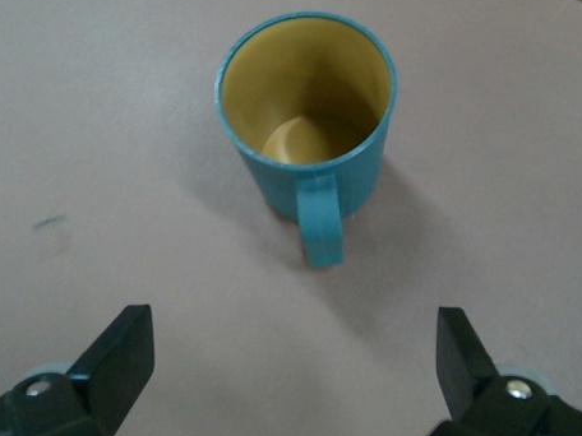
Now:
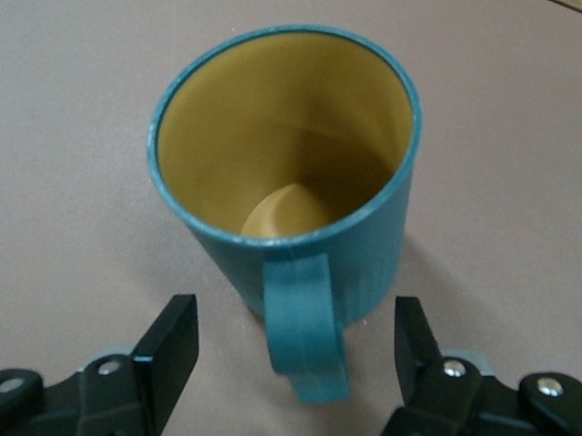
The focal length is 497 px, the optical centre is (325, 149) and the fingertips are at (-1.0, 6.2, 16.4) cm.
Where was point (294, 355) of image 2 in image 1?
[315, 238]
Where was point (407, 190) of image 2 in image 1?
[386, 132]
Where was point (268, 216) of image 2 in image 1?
[282, 138]
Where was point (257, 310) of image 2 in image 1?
[279, 207]
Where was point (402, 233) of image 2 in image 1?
[381, 157]
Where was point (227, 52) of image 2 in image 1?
[262, 31]
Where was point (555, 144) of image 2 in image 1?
[499, 87]
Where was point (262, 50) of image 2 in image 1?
[285, 29]
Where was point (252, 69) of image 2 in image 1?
[277, 41]
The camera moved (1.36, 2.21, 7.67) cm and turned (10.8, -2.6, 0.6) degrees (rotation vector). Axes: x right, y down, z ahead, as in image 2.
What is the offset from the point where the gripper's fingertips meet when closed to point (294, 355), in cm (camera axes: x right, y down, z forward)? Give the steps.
In image 1: (315, 238)
Lens distortion: small
Corrected for the turn = (315, 238) rotated by (-10.8, 2.6, -0.6) degrees = (339, 339)
Disparity in x = 339 − 294 = 45 px
Pixels from centre = 339 − 325 = 14 px
Depth = (focal length × move right − pixels from centre × move ahead) ÷ disparity = (497 × 1.36 − 14 × 7.67) ÷ 45 = (675.92 − 107.38) ÷ 45 = 568.54 ÷ 45 = 12.6 cm
Right of the camera = (x − centre x) × depth ÷ focal length = (294 − 325) × 12.6 ÷ 497 = -0.8 cm
Down from the camera = (y − centre y) × depth ÷ focal length = (355 − 149) × 12.6 ÷ 497 = 5.2 cm
Offset = (right, down, depth) − fingertips = (-0.8, 5.2, 12.6) − (-1.0, 6.2, 16.4) = (0.2, -1.0, -3.8) cm
If I closed now, would that point be between the fingertips? maybe
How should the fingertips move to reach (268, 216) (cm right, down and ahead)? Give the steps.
In image 1: (282, 138)
Lens distortion: small
Corrected for the turn = (282, 138) rotated by (-10.8, 2.6, -0.6) degrees = (305, 233)
Disparity in x = 305 − 268 = 37 px
Pixels from centre = 305 − 325 = -20 px
Depth = (focal length × move right − pixels from centre × move ahead) ÷ disparity = (497 × 1.36 − (-20) × 7.67) ÷ 37 = (675.92 − (-153.4)) ÷ 37 = 829.32 ÷ 37 = 22.4 cm
Right of the camera = (x − centre x) × depth ÷ focal length = (268 − 325) × 22.4 ÷ 497 = -2.6 cm
Down from the camera = (y − centre y) × depth ÷ focal length = (216 − 149) × 22.4 ÷ 497 = 3.0 cm
Offset = (right, down, depth) − fingertips = (-2.6, 3.0, 22.4) − (-1.0, 6.2, 16.4) = (-1.6, -3.2, 6.0) cm
If I closed now, would that point be between the fingertips? no
